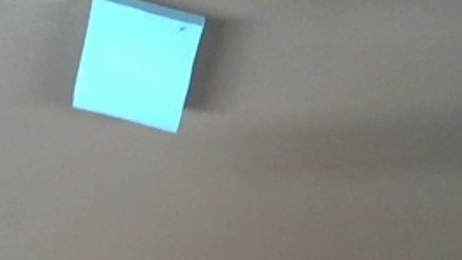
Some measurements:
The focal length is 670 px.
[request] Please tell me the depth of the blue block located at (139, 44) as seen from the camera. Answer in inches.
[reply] about 13.8 in
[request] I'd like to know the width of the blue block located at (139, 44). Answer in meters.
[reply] about 0.057 m
